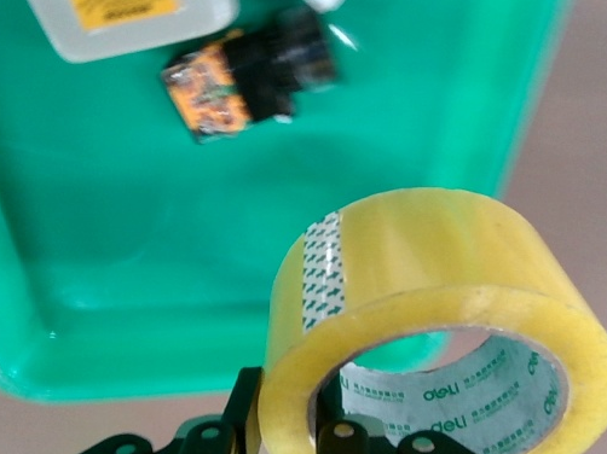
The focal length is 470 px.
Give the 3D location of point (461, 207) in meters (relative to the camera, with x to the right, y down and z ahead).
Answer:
(0.046, -0.006, 0.134)

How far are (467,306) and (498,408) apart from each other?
77 mm

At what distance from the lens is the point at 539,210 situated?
27.5 cm

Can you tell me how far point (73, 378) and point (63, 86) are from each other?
0.169m

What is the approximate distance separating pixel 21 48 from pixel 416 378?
0.680ft

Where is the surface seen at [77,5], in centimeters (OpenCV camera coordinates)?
(-6.8, -6.7, 14.1)

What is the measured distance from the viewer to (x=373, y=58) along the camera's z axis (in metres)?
0.207

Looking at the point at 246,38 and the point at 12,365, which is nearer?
the point at 246,38

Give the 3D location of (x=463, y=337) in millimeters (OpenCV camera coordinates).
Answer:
(116, 80, 336)

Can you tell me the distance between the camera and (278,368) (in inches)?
4.95

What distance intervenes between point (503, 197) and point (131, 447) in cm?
23.0

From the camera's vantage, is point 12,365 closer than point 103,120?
No

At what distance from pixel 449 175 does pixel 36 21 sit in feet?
0.645

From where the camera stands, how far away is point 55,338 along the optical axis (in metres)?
0.280

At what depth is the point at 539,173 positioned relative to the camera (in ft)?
0.848

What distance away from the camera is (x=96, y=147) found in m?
0.218

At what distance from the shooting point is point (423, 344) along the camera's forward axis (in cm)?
29.8

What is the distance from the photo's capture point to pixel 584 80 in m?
0.228

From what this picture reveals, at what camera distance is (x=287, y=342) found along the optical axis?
0.410ft

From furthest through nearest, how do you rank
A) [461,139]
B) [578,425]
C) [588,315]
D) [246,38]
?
1. [461,139]
2. [246,38]
3. [578,425]
4. [588,315]

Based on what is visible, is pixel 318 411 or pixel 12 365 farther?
pixel 12 365

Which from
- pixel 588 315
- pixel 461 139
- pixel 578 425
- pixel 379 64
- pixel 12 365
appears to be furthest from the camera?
pixel 12 365

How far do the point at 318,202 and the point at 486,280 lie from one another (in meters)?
0.146
